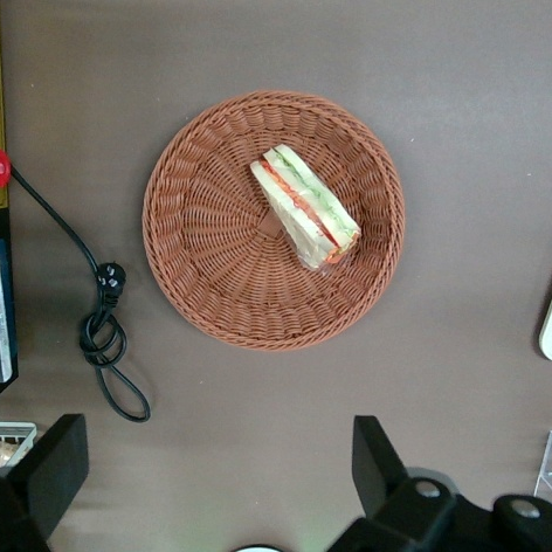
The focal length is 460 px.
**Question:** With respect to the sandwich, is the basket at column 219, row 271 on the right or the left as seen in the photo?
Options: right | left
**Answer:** left

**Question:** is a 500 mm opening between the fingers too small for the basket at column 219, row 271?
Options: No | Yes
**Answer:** No

